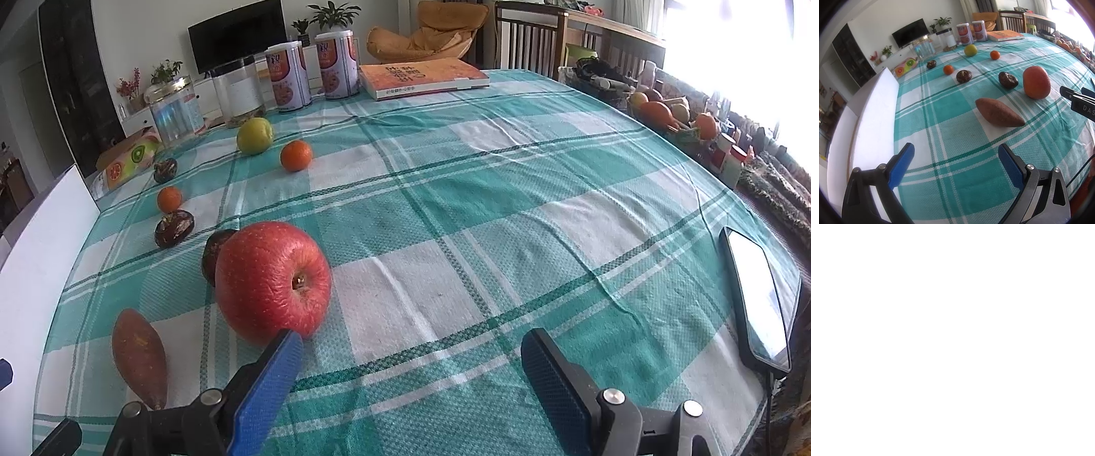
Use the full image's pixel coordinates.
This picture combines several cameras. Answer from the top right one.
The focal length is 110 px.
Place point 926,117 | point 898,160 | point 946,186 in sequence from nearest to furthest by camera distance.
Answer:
point 898,160 < point 946,186 < point 926,117

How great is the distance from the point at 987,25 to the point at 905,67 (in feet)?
5.789

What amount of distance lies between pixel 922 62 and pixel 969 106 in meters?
0.400

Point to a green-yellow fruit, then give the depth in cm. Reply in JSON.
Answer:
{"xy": [970, 50], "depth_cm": 33.9}

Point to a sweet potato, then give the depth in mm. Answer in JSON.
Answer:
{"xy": [998, 112], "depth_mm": 153}

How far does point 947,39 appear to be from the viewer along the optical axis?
423mm

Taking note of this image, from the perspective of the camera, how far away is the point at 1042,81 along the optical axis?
0.138 metres

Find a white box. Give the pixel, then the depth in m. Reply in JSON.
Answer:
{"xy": [875, 110], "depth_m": 0.194}

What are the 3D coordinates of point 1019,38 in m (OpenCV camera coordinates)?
(0.358, -0.424, 0.400)

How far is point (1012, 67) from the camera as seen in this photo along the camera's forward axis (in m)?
0.262

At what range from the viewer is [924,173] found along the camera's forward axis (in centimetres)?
15.7

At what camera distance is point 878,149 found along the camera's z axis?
0.513ft

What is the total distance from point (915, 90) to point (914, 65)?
20.6cm

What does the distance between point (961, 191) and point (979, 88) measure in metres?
0.214

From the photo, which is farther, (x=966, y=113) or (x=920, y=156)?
(x=966, y=113)

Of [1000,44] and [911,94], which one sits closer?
[911,94]

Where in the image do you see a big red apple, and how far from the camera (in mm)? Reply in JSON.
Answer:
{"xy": [1036, 82], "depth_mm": 145}

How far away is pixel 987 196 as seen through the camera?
0.364ft

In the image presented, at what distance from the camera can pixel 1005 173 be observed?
0.124 m

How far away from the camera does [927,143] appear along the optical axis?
0.193 meters

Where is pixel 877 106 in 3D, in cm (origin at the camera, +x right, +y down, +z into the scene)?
(-18.6, -1.8, 20.3)
